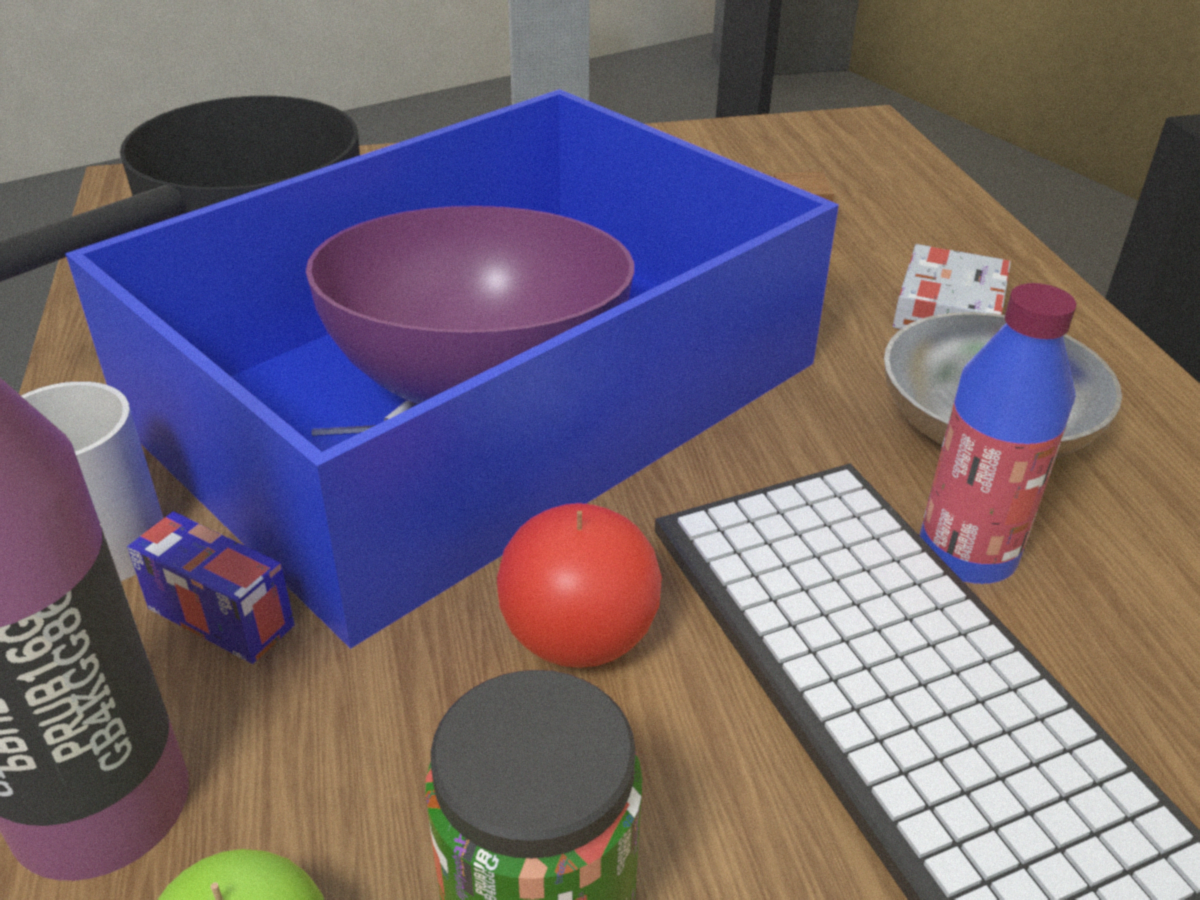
### How far away from the viewer does the box at [212, 586] sit?
A: 89.4 centimeters B: 54.0 centimeters C: 32.6 centimeters
B

### Work out how far point [120, 237] is from the camera's viewpoint.
A: 46.8 centimeters B: 65.7 centimeters
B

### How much more remote from the camera is point [995, 403] than the jar at [534, 792]?
A: 33.5 centimeters B: 15.9 centimeters
B

### Looking at this photo, is point [948, 109] or the keyboard at [926, 704] farther from where the picture was taken?
A: point [948, 109] B: the keyboard at [926, 704]
A

### Does point [269, 227] or the bottle at [1003, 438] sit farther from the camera?
A: point [269, 227] B: the bottle at [1003, 438]
A

### What's the as-the-crow-flies distance from the jar at [534, 792] to the bottle at [1003, 438]?
A: 56.3 centimeters B: 30.3 centimeters
B

### Please report how much more distance separates the camera from point [1005, 199] than from point [946, 482].
A: 525.8 centimeters B: 1115.2 centimeters C: 247.9 centimeters D: 116.9 centimeters
C

